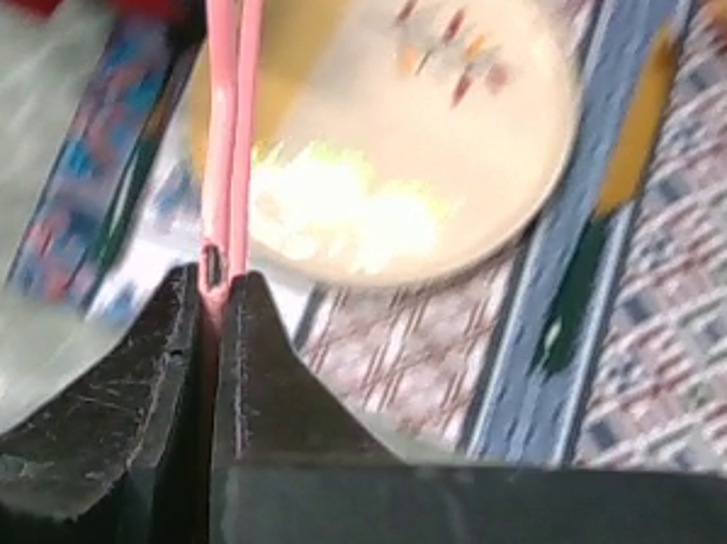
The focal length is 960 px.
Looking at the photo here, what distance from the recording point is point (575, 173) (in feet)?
1.617

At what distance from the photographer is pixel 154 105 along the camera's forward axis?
1.754 ft

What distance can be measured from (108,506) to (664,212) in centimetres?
46.3

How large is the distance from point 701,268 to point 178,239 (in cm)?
26.3

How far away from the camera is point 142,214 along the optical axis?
1.711 feet

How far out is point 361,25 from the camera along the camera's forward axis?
0.526 m

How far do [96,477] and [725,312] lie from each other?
17.28 inches

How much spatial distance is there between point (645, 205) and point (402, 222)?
11.8 centimetres

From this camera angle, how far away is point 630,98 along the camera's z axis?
0.500 metres

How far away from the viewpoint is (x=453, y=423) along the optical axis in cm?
47.0

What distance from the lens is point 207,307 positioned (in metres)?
0.124

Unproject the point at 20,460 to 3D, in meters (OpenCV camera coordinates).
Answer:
(-0.027, 0.015, 0.075)

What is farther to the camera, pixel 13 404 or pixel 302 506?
pixel 13 404

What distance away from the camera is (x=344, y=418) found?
3.53 inches

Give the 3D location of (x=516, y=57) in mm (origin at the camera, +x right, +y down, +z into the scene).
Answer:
(80, -114, 507)

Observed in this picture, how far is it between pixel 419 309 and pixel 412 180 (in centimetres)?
6.7

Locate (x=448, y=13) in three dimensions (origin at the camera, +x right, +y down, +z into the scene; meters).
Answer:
(0.046, -0.141, 0.520)

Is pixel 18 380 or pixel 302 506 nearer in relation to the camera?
pixel 302 506

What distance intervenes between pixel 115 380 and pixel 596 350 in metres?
0.398

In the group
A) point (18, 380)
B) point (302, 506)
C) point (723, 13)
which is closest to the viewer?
point (302, 506)

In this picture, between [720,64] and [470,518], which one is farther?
[720,64]

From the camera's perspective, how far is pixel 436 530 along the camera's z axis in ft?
0.111

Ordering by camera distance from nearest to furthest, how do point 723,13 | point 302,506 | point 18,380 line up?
point 302,506
point 723,13
point 18,380
